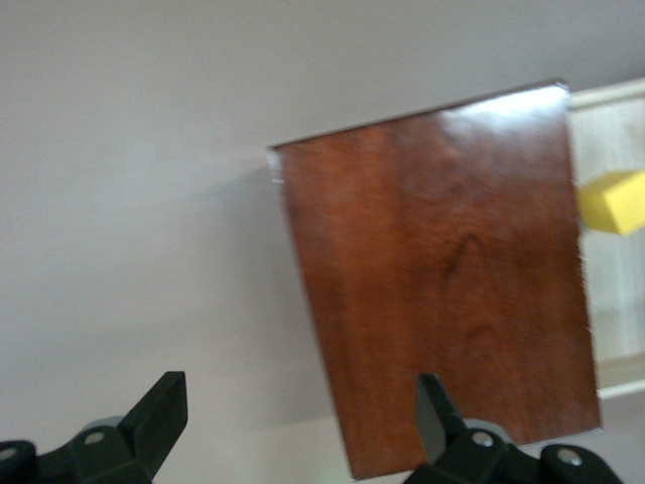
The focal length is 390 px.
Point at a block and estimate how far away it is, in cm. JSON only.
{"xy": [615, 200], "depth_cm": 39.6}
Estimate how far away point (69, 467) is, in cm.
9.7
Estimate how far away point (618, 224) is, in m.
0.400
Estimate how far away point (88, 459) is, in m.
0.096
